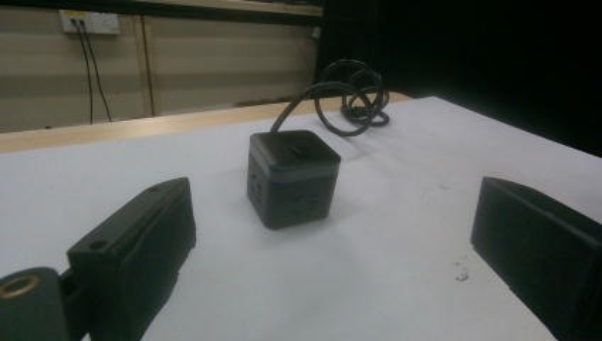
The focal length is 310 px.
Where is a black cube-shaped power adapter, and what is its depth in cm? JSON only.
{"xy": [293, 161], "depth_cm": 22.3}
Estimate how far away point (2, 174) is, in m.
0.252
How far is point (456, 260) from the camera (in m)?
0.241
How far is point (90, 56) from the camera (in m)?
1.158
